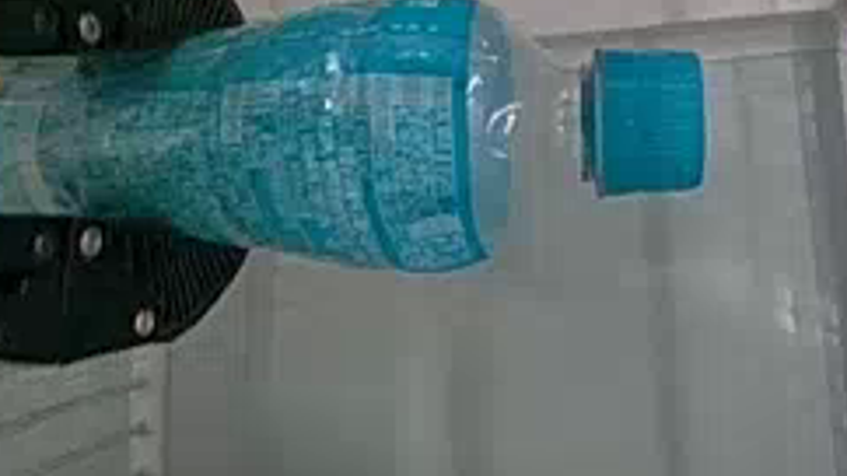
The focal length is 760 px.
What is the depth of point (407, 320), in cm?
30.5
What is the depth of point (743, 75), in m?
0.288
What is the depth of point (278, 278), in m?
0.315
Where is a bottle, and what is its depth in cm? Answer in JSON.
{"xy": [358, 134], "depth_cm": 11.8}
